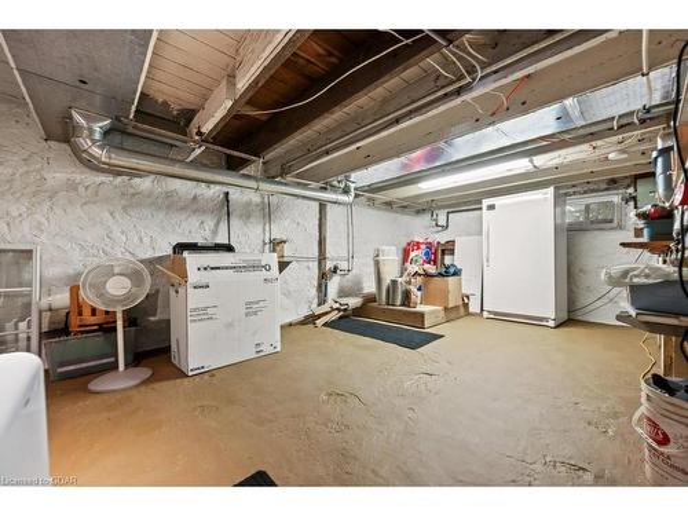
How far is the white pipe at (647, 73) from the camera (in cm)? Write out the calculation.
Edges: (644, 29), (647, 107)
Actual size: about 32.5 cm
Apparent size = sqrt((647 - 644)^2 + (107 - 29)^2) = 78 px
Focal length: about 270 px
Distance = focal length * actual size / apparent size = 270 * 32.5 / 78 = 112.5 cm
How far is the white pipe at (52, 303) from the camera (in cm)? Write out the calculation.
Edges: (40, 303), (69, 301)
Actual size: about 23.2 cm
Apparent size = sqrt((69 - 40)^2 + (303 - 301)^2) = 29 px
Distance = focal length * actual size / apparent size = 270 * 23.2 / 29 = 216.0 cm
